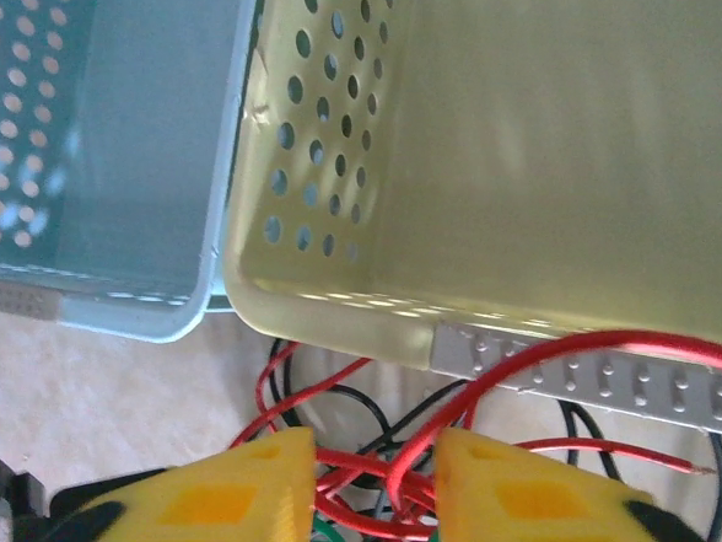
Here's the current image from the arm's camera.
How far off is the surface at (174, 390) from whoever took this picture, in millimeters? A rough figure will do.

~251 millimetres

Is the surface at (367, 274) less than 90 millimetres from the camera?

nope

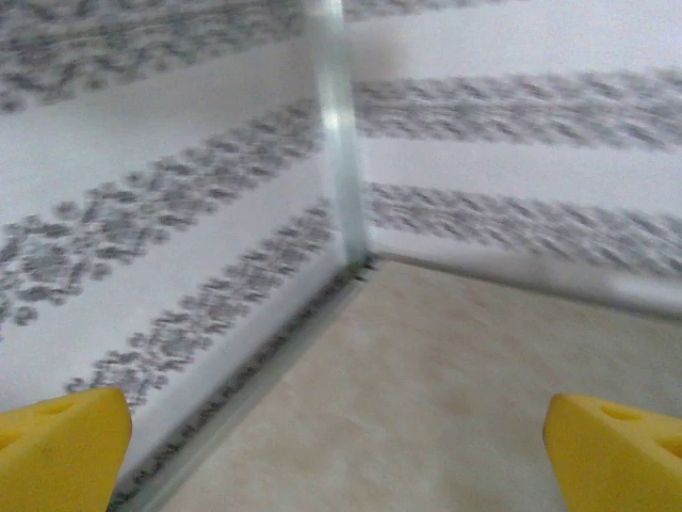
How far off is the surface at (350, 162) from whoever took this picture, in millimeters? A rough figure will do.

~558 millimetres

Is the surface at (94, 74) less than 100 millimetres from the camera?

nope

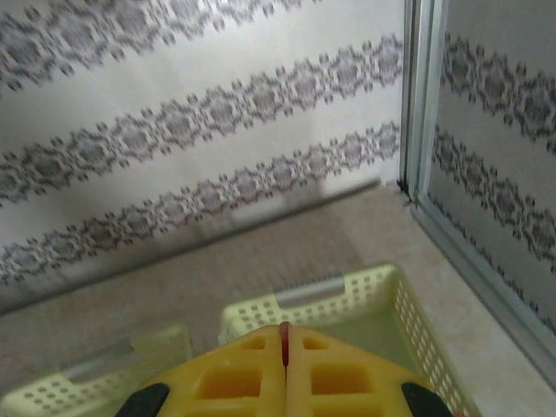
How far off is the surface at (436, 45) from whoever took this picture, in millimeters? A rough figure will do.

~453 millimetres

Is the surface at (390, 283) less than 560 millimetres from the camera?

yep

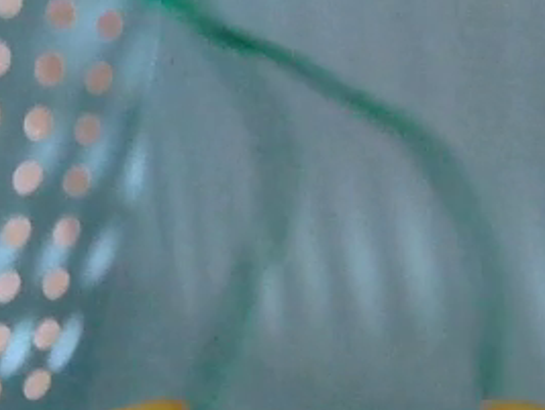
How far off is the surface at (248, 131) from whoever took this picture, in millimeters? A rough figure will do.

~219 millimetres

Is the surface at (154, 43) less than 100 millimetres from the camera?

nope

